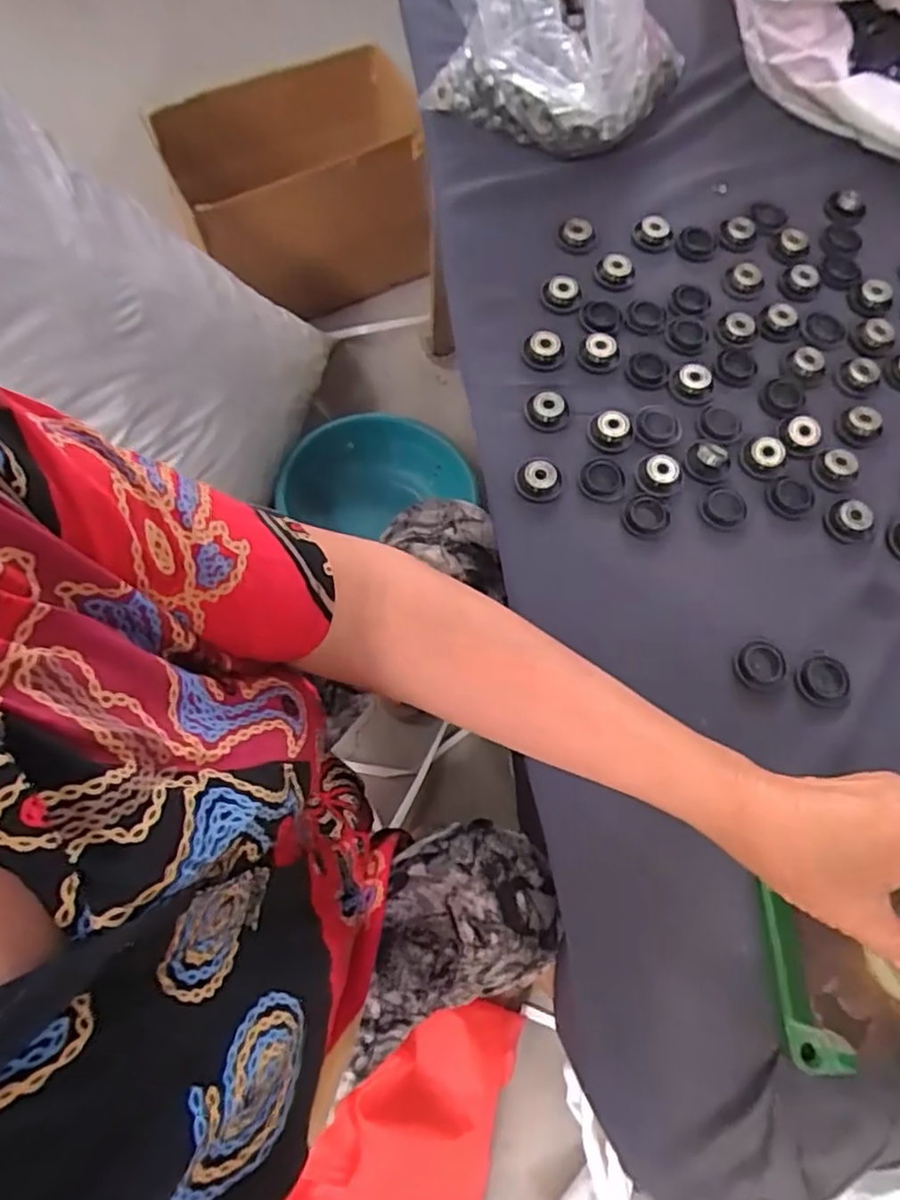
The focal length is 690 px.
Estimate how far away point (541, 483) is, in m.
0.477
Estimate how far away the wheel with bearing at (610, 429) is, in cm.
49.4
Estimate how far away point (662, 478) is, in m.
0.479
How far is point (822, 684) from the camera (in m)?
0.439
